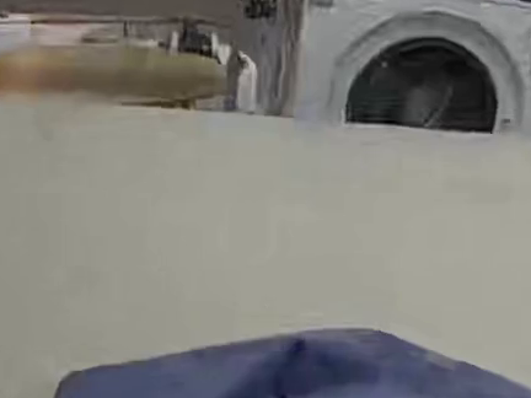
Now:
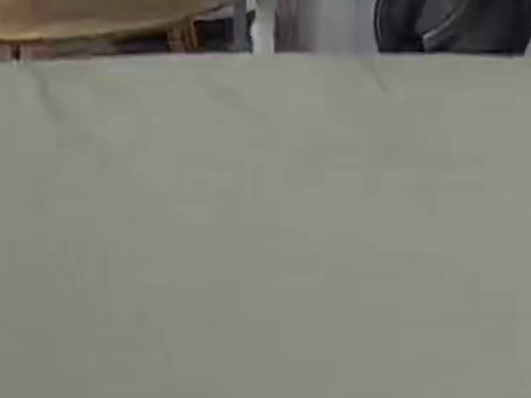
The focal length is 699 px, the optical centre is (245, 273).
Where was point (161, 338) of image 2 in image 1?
[94, 265]
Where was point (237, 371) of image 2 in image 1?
[147, 288]
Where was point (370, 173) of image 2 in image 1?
[293, 191]
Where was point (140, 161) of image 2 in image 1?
[108, 169]
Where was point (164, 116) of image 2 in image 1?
[135, 144]
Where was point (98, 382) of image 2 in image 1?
[39, 284]
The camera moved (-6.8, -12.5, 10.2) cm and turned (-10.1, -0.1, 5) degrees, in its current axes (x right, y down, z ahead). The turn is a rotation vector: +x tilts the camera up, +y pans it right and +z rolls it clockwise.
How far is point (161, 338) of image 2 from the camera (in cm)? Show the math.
Same point in image 1: (94, 265)
Lens distortion: small
Corrected for the turn = (94, 265) rotated by (10.1, 0.1, -5) degrees = (87, 154)
Shift in y = 154 − 338 = -184 px
Pixels from centre = 154 − 273 = -119 px
Depth = (focal length × move down − pixels from centre × move ahead) ÷ shift = (699 × (-12.5) − (-119) × 10.2) ÷ (-184) = (-8737.5 − (-1213.8)) ÷ (-184) = -7523.7 ÷ (-184) = 40.9 cm
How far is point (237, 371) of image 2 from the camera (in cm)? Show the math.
Same point in image 1: (147, 288)
Lens distortion: small
Corrected for the turn = (147, 288) rotated by (10.1, 0.1, -5) degrees = (143, 173)
Shift in y = 173 − 371 = -198 px
Pixels from centre = 173 − 273 = -100 px
Depth = (focal length × move down − pixels from centre × move ahead) ÷ shift = (699 × (-12.5) − (-100) × 10.2) ÷ (-198) = (-8737.5 − (-1020)) ÷ (-198) = -7717.5 ÷ (-198) = 39.0 cm
